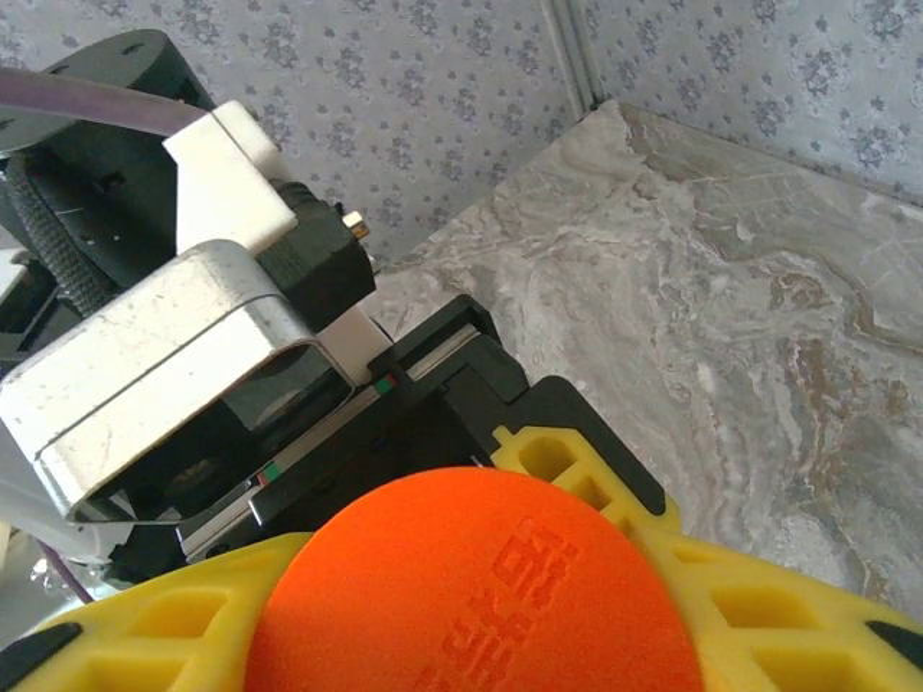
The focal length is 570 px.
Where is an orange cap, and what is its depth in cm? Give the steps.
Location: (479, 580)
Opposite edges: (280, 580), (658, 580)
Size in pixels = 658 - 280 = 378 px
True size ≈ 4.5 cm
Depth = focal length · true size / size in pixels = 570 · 4.5 / 378 = 6.8 cm
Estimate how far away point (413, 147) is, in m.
0.793
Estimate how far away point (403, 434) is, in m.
0.135
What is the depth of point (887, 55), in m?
0.470
